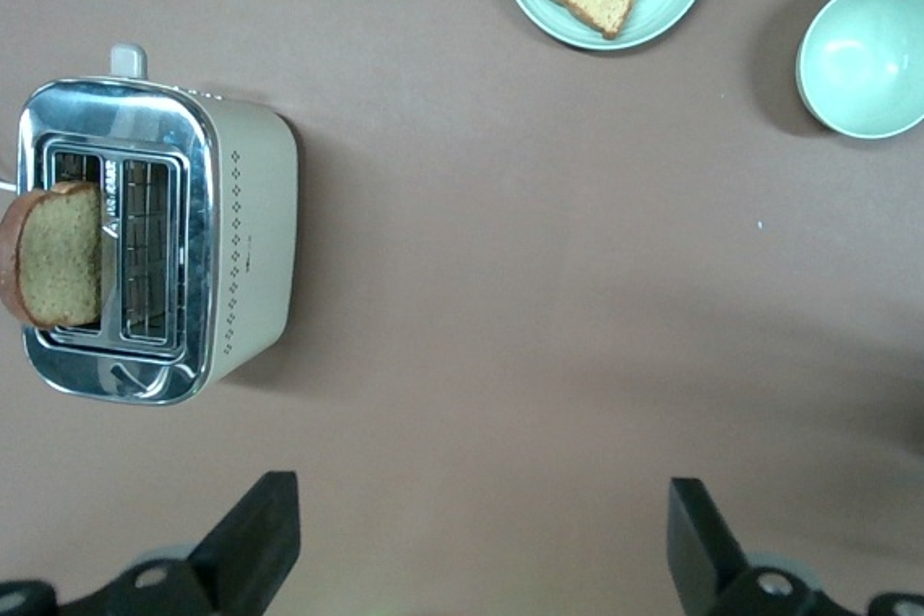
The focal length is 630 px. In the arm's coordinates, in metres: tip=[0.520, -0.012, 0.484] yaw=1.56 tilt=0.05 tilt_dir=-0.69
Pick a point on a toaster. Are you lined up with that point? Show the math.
Toaster: pixel (162, 258)
Spot straight below the gripper: (528, 275)
Gap right in the picture ≈ -0.279 m
Gap up in the picture ≈ 0.039 m
Picture right, in the arm's axes = (cos(yaw), sin(yaw)) = (cos(1.56), sin(1.56)) = (0.011, 1.000)
Picture up, in the arm's axes = (-sin(yaw), cos(yaw)) = (-1.000, 0.011)
Move = gap right × picture right + gap up × picture up = -0.279 × (0.011, 1.000) + 0.039 × (-1.000, 0.011) = (-0.042, -0.279) m
Target = tip + move = (0.520, -0.012) + (-0.042, -0.279) = (0.478, -0.291) m
Distance to move = √((-0.042)² + (-0.279)²) = 0.282 m
Lined up (within 0.02 m)? 0.282 ≥ 0.02, so no
